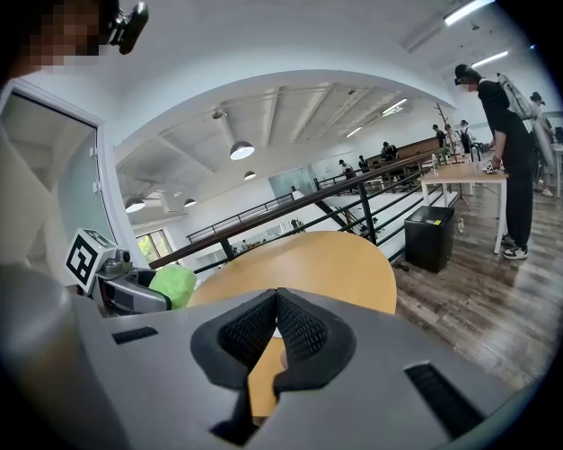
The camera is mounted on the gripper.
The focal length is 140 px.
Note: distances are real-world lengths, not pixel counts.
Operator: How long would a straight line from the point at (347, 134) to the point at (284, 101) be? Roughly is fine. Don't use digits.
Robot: sixteen feet
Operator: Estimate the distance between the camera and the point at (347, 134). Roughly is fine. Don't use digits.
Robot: twenty feet
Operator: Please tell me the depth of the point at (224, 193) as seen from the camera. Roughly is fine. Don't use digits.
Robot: twenty feet
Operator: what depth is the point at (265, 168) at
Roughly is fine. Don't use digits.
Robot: twenty feet
